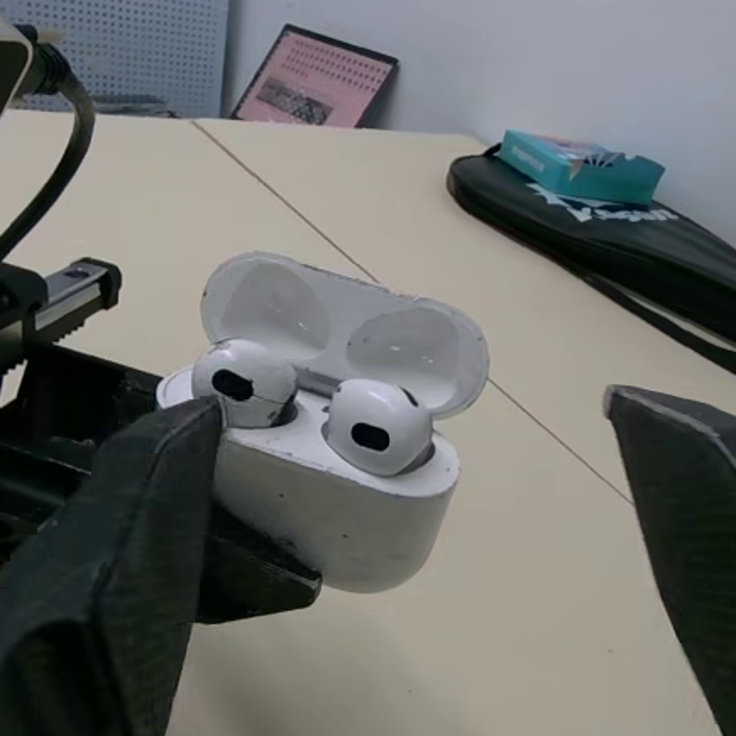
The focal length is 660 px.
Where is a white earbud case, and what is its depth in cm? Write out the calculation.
Location: (359, 527)
Opposite edges: (284, 544), (361, 283)
Size in pixels = √((361 − 284)² + (544 − 283)²) = 272 px
Real size ≈ 4.7 cm
Depth = focal length × real size / size in pixels = 660 × 4.7 / 272 = 11.4 cm
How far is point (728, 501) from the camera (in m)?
0.07
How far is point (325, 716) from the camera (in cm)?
18.8
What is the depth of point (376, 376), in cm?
11.6
